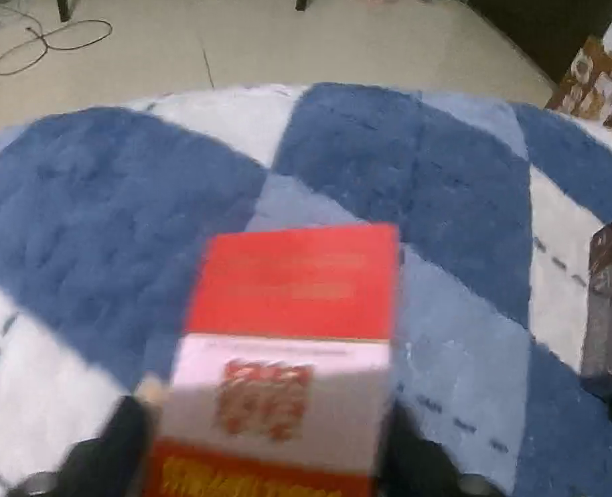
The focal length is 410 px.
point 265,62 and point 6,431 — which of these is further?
point 265,62

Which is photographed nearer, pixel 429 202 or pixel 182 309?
pixel 182 309

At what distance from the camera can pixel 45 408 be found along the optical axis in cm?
10.1

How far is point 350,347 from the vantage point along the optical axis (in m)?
0.093

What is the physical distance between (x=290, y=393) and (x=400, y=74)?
1264 mm

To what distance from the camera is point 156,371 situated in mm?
115

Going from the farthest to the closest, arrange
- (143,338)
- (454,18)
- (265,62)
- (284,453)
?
(454,18) → (265,62) → (143,338) → (284,453)

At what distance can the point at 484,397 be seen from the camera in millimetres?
134

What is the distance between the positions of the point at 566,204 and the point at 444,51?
1438 mm

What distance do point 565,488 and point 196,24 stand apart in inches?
52.57

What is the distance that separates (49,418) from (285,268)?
3.33 inches

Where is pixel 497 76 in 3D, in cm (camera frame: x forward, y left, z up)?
(139.4, -75.5, 67.9)

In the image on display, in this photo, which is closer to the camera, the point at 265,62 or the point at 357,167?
the point at 357,167

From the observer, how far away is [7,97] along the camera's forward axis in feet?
2.649

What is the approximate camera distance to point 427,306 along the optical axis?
147 mm

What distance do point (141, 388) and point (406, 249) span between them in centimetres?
10.7

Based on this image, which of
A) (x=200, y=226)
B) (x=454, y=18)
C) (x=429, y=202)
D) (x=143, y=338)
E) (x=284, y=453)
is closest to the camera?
(x=284, y=453)

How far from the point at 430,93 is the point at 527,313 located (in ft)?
0.426

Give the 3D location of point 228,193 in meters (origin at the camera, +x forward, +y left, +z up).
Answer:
(0.153, 0.028, 0.021)

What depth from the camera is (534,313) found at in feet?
0.518

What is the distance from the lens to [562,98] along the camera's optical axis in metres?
1.086

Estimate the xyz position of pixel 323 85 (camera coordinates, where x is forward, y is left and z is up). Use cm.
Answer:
(20.0, -1.1, 8.3)

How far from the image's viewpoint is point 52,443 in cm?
9.6
